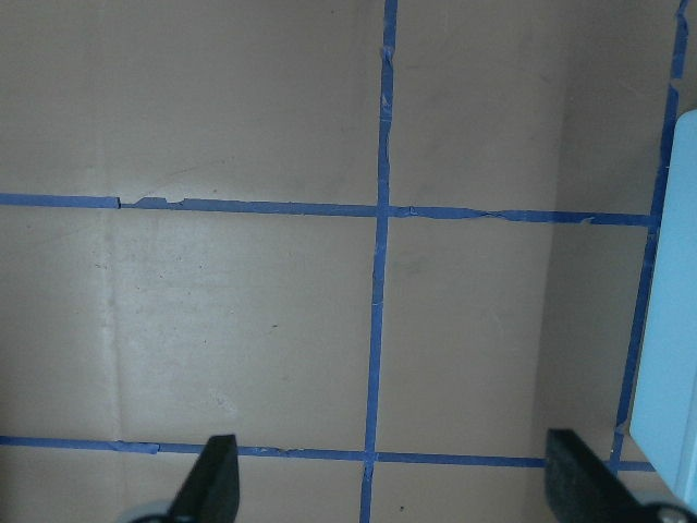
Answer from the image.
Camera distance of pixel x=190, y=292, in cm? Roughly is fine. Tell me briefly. From the lens, pixel x=190, y=292 is about 46 centimeters away.
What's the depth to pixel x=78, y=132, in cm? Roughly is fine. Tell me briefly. Relative to the camera, pixel x=78, y=132 sits at a depth of 43 centimeters.
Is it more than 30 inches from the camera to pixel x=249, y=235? Nope
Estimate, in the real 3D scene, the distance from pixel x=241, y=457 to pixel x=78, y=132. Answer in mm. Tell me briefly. The Euclidean distance from pixel x=241, y=457 to pixel x=78, y=132 measures 335 millimeters.
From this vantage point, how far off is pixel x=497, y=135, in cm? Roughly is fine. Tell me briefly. Along the camera's viewing axis, pixel x=497, y=135 is 43 centimeters out.
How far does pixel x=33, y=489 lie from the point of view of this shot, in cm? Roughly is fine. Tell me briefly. The z-distance from the camera to pixel x=33, y=489 is 51 centimeters.
